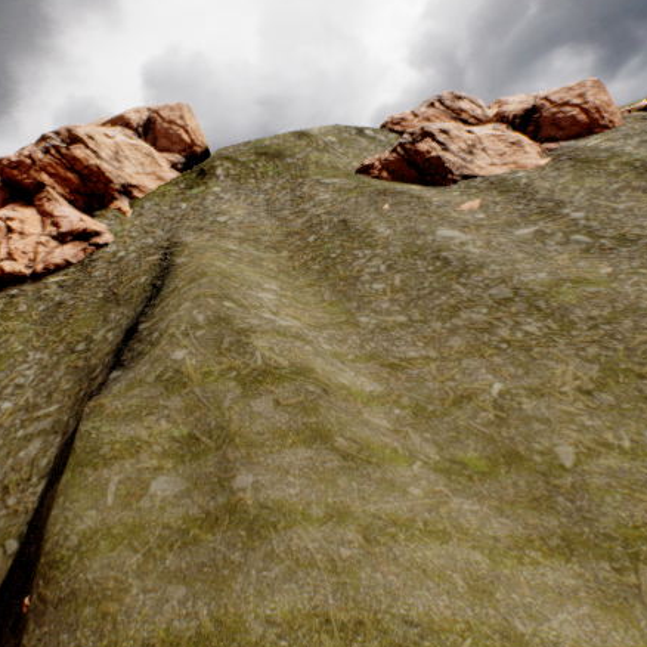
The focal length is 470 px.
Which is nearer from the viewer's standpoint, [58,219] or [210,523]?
[210,523]

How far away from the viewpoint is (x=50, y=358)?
108 feet

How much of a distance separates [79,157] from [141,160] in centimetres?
755

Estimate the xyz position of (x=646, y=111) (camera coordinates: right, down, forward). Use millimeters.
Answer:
(32583, -21679, 47640)

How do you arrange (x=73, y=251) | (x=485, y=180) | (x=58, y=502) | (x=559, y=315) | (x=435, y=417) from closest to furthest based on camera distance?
(x=58, y=502), (x=435, y=417), (x=559, y=315), (x=485, y=180), (x=73, y=251)

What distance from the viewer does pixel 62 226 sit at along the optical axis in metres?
46.0

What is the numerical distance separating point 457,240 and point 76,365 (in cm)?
2688

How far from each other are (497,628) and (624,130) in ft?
147

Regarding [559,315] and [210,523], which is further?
[559,315]

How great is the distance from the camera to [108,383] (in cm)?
2159

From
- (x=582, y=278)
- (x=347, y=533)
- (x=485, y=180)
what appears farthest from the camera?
(x=485, y=180)

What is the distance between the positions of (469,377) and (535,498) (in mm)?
6323

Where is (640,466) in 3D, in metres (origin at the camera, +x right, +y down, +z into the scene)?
(10.41, 4.58, 16.77)

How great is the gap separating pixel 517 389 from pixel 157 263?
28.6m

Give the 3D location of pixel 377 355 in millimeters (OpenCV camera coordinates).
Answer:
(2570, 1422, 23552)

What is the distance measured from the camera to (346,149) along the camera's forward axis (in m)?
61.0

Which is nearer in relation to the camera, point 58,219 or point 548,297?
point 548,297

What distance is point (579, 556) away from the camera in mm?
14523

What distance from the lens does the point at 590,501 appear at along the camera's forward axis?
52.3 feet

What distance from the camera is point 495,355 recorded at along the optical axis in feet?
74.5

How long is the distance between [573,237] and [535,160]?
1565cm

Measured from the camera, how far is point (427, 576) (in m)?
13.1

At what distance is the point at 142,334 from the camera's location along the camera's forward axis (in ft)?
83.9
